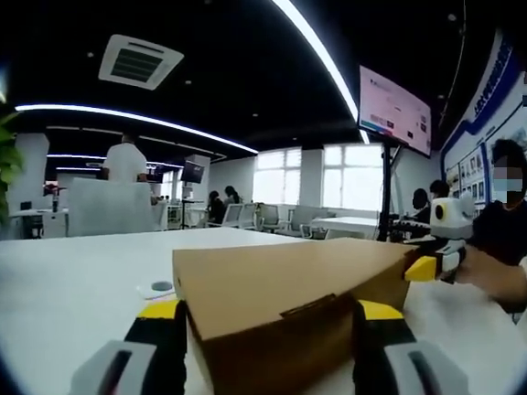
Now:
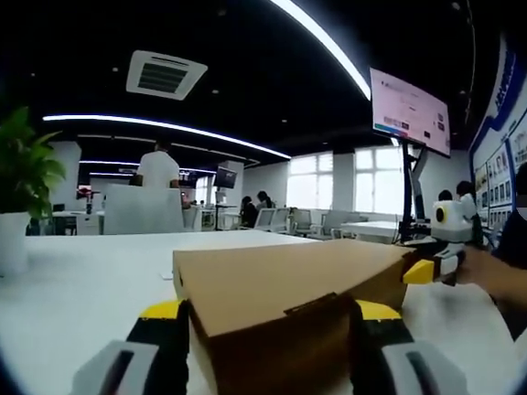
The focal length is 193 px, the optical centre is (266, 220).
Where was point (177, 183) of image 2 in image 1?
[144, 177]
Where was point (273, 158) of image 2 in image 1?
[240, 153]
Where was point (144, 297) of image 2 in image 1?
[126, 328]
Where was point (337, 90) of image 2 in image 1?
[312, 86]
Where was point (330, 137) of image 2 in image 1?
[300, 133]
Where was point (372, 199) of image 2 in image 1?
[340, 195]
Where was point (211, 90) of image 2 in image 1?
[185, 80]
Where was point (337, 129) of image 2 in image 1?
[307, 125]
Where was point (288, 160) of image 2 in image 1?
[255, 155]
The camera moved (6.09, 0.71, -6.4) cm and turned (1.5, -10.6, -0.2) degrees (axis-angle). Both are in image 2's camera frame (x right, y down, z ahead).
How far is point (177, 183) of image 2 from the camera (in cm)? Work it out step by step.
Same point in image 1: (144, 177)
Lens distortion: too large to triangulate
Estimated depth ~ 205.1 cm
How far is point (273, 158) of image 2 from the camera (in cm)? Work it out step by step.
Same point in image 1: (240, 153)
Lens distortion: small
Corrected for the turn = (240, 153) rotated by (-1.5, 10.6, 0.2) degrees = (276, 159)
Parallax in x = 276 - 273 = 3 px, too small to triangulate
Estimated depth ~ 611.5 cm
